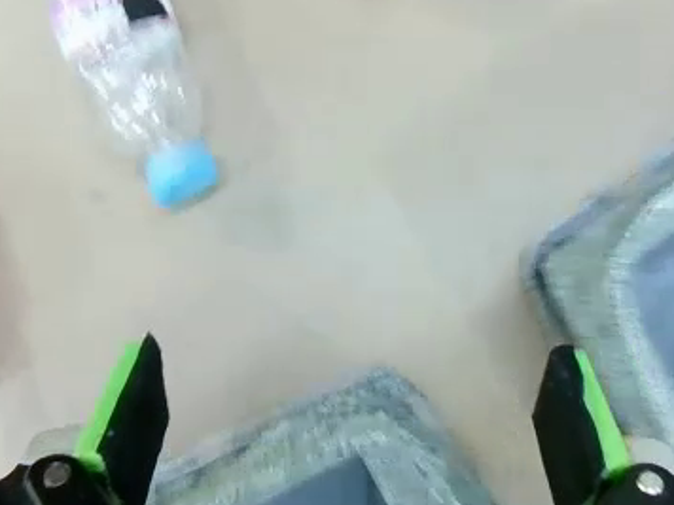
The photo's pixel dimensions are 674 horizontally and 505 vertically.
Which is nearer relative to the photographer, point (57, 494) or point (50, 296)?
point (57, 494)

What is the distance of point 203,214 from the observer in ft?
1.10

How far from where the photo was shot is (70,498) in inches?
3.52

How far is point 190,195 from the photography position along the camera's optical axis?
12.35 inches

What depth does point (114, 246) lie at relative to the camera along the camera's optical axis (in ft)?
1.11

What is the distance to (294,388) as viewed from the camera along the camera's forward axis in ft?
1.06

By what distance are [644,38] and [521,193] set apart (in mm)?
105

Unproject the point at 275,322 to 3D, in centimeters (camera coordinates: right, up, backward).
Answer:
(-2.9, -3.4, -32.6)

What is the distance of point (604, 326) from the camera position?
22.1 centimetres

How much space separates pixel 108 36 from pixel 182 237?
0.10m

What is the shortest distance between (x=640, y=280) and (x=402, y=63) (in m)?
0.16

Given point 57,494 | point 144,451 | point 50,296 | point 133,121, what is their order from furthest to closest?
1. point 50,296
2. point 133,121
3. point 144,451
4. point 57,494

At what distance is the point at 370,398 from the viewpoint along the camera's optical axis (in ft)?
0.99

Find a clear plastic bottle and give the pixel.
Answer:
[127, 53]

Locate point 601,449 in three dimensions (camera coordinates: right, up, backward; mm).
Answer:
(44, -34, -107)

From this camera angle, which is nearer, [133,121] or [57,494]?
[57,494]

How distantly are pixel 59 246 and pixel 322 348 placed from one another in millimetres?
149

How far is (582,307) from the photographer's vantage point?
0.782 feet
